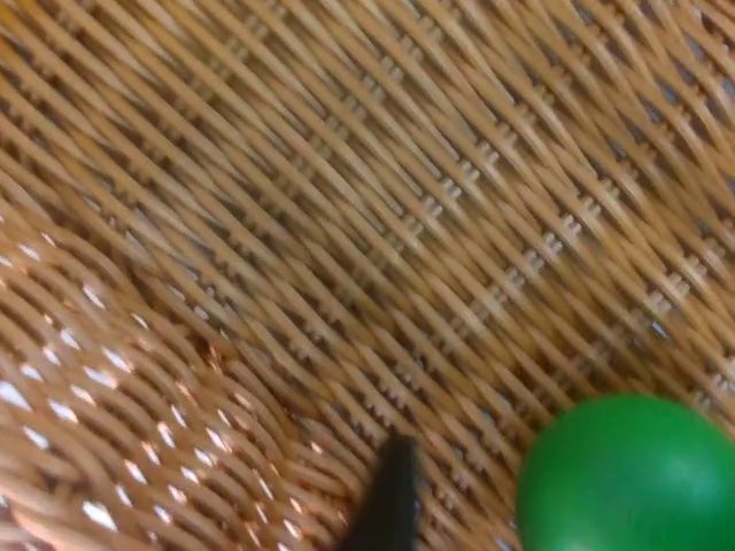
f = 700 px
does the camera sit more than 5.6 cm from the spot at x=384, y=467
Yes.
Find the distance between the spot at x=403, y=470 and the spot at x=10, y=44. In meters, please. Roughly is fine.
0.12
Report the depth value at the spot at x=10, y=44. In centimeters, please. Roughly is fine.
14
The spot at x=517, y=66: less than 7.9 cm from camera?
No.
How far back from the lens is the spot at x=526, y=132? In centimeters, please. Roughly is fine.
15
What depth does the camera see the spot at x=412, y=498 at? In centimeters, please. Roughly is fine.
9
